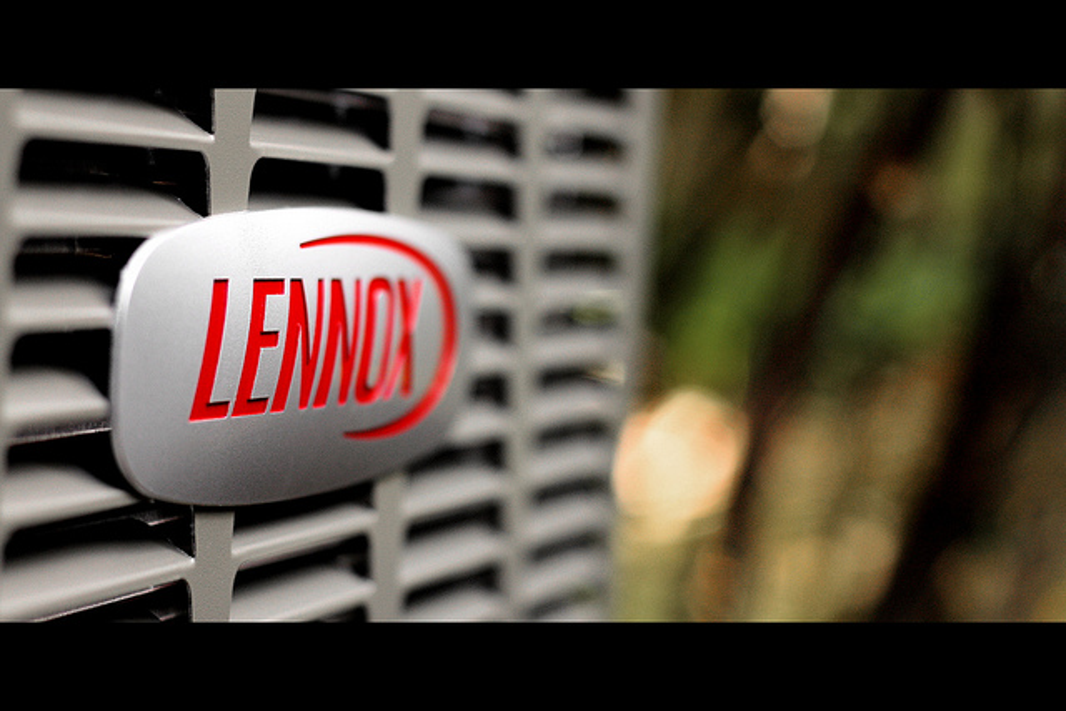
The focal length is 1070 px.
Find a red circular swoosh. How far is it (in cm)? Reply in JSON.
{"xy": [445, 343], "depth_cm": 31.4}
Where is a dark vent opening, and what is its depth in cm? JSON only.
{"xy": [117, 169], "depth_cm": 25.9}
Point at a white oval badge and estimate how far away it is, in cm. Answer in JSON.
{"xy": [285, 355], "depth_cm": 26.9}
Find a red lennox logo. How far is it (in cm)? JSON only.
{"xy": [335, 342], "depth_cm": 27.9}
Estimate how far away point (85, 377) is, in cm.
25.4
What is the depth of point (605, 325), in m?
0.389
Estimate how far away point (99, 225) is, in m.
0.248
